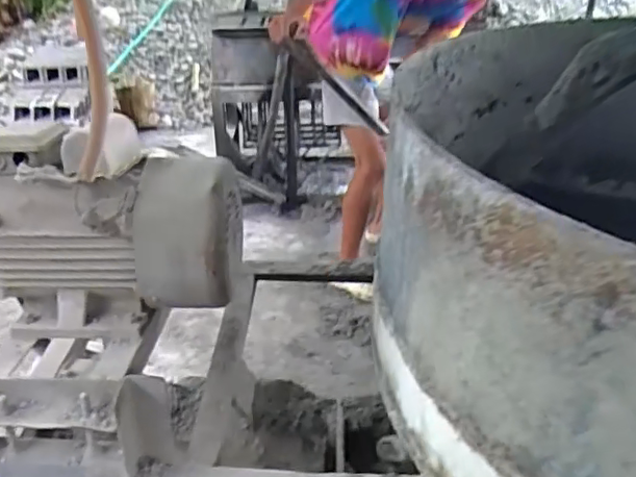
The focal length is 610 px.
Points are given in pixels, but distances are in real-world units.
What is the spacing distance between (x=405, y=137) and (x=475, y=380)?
33.2 centimetres

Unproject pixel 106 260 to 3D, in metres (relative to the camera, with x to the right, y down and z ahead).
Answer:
(-0.334, 0.035, 0.941)

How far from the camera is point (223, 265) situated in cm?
94.9

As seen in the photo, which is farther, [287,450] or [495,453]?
[287,450]

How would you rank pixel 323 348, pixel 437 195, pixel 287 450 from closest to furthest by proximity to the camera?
pixel 437 195 → pixel 287 450 → pixel 323 348

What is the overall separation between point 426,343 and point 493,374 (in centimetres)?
13.0

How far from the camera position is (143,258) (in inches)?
36.99

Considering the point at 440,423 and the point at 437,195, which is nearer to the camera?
the point at 437,195

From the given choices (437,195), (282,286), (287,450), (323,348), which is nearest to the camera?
(437,195)

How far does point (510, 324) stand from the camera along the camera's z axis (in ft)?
2.272

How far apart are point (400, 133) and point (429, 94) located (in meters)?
0.513

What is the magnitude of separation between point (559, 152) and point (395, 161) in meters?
0.601

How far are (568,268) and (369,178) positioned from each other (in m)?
1.747

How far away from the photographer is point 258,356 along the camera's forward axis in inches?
82.79

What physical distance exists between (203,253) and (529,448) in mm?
521

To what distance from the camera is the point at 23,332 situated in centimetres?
98.3

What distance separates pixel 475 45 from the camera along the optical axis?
4.905 ft

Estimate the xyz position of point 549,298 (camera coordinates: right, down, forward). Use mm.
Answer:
(236, 61, 639)

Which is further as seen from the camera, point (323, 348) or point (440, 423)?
point (323, 348)

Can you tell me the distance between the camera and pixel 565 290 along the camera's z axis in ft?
2.023

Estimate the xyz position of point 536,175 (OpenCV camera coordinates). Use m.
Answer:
(0.483, -0.140, 1.385)

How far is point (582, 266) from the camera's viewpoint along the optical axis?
59.3 cm

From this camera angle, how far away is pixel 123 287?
38.06 inches
